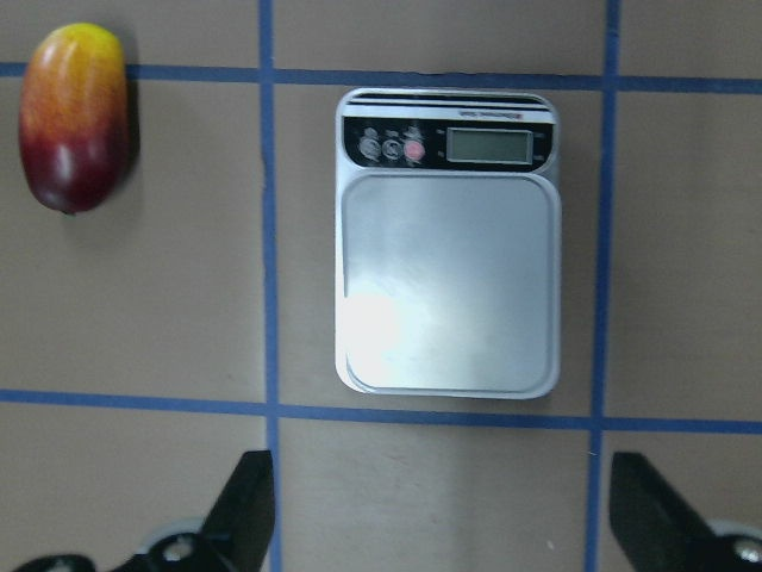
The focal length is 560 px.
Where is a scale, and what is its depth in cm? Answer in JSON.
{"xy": [448, 203], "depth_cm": 36.5}
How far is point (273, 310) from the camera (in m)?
0.41
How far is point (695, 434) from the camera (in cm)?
41.8
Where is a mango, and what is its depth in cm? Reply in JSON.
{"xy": [73, 110], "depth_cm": 35.5}
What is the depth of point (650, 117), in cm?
38.6
